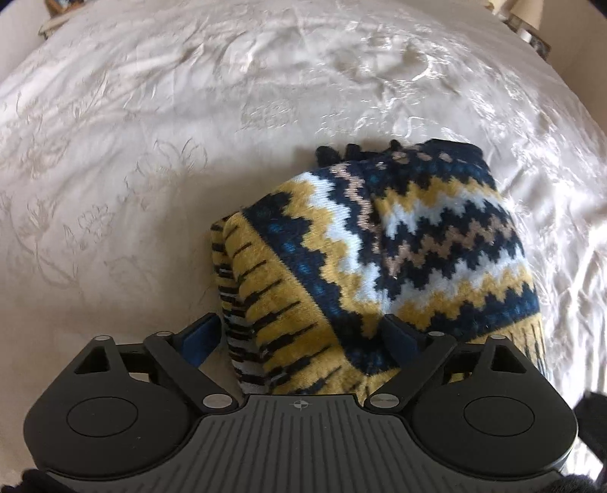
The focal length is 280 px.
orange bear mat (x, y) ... Not in the image.
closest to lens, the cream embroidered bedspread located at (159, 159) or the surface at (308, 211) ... The surface at (308, 211).
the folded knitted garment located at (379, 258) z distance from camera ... 0.146 metres.
